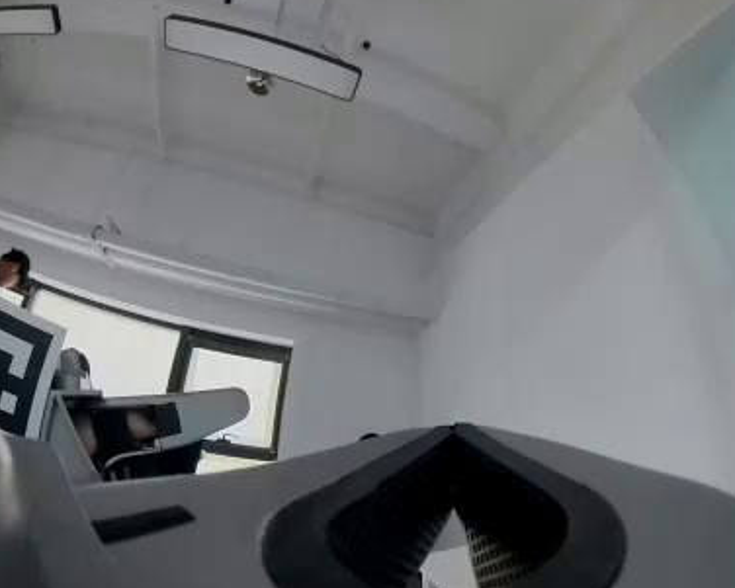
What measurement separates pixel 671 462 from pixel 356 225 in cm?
281.1

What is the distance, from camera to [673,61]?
0.523m

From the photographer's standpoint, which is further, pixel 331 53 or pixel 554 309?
pixel 331 53

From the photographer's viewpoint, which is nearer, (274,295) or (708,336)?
(708,336)

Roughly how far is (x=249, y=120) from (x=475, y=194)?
6.824 ft

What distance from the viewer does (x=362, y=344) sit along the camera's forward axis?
2477 mm

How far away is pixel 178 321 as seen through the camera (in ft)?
7.708

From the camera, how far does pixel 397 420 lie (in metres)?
2.263

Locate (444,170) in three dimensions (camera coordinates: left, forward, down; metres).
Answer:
(-0.683, 2.565, -1.163)

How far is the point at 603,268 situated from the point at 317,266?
214.1 centimetres

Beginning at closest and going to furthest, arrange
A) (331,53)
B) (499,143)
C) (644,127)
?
(644,127) → (331,53) → (499,143)

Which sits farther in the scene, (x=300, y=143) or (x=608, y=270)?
(x=300, y=143)

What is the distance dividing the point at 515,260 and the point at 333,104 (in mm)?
1873

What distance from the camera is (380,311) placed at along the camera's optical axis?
2.272m

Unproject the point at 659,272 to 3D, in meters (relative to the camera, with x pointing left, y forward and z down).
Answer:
(-0.949, 0.666, -0.065)

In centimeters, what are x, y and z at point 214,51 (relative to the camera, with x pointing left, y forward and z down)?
(95.8, 138.1, -132.3)

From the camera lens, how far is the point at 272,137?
8.233 feet

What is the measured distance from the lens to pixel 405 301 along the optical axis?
7.717 feet

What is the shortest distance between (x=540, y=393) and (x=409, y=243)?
2.112 metres

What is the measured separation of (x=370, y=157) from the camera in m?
2.576

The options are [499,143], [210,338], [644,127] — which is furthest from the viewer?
[210,338]

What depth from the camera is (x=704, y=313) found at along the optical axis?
1.633 feet

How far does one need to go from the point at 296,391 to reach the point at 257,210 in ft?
5.157
